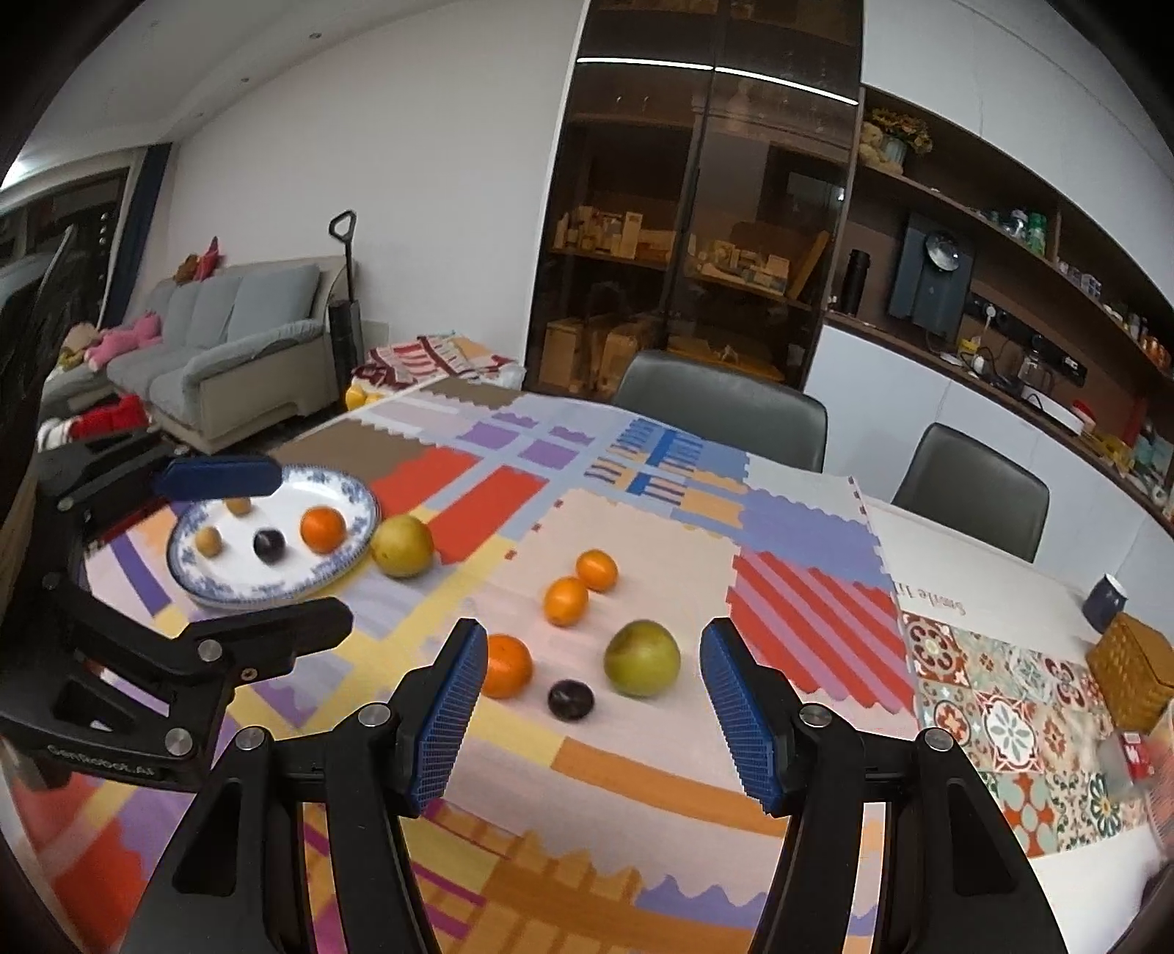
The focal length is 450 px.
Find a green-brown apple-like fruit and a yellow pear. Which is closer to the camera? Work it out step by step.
Green-brown apple-like fruit: at (641, 657), depth ≈ 25.6 cm
Yellow pear: at (401, 546), depth ≈ 30.8 cm
Comparison: 25.6 < 30.8
Closer: green-brown apple-like fruit
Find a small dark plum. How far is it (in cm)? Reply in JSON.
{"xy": [570, 700], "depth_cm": 24.3}
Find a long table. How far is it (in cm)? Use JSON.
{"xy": [976, 580], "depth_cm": 46.3}
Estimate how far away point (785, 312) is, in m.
1.12
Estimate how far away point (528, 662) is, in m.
0.26
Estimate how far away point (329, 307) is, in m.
1.59
